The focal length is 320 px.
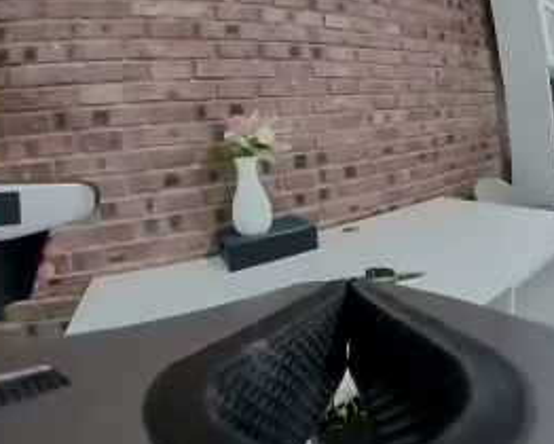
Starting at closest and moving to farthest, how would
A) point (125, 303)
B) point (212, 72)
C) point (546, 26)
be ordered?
point (125, 303) < point (212, 72) < point (546, 26)

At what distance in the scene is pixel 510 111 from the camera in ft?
4.12

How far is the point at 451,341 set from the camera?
0.07 meters

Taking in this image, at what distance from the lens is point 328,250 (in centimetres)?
89.5

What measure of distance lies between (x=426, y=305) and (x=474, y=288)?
584 mm

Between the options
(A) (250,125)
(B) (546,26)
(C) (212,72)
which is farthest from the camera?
(B) (546,26)

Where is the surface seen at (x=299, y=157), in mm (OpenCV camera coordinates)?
(68, -203, 1010)

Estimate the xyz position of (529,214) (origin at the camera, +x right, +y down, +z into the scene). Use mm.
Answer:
(775, 24, 820)

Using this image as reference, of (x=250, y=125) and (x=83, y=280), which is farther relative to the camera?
(x=83, y=280)

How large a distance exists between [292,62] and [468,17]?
105.3 cm

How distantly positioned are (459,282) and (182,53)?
908 mm

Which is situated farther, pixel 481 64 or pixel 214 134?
pixel 481 64

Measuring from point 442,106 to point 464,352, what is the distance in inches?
55.53

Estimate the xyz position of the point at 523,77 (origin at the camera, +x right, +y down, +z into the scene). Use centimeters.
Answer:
(118.1, -63.9, 112.6)

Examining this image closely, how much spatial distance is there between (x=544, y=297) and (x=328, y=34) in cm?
112.7

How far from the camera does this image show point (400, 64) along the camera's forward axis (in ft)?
3.53

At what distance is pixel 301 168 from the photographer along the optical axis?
102.1cm

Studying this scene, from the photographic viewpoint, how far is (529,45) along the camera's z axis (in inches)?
40.82

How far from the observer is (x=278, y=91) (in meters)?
0.94

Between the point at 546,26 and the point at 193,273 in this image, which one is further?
the point at 546,26

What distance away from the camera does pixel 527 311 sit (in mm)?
844

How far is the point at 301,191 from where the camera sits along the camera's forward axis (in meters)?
1.04

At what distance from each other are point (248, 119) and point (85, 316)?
58.5 cm
